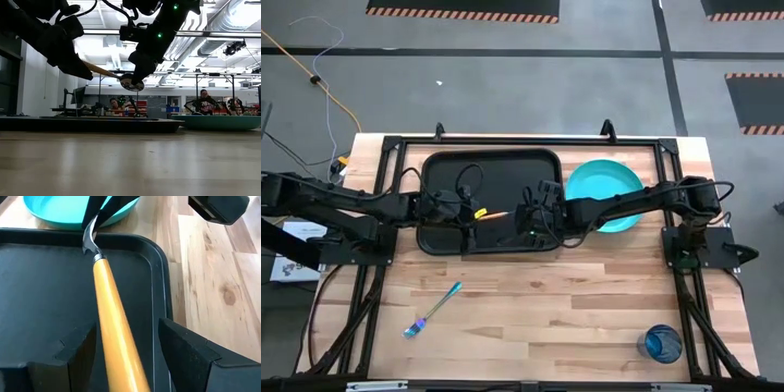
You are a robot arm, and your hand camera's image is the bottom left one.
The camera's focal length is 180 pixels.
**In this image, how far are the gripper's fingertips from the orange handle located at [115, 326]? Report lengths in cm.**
3.2 cm

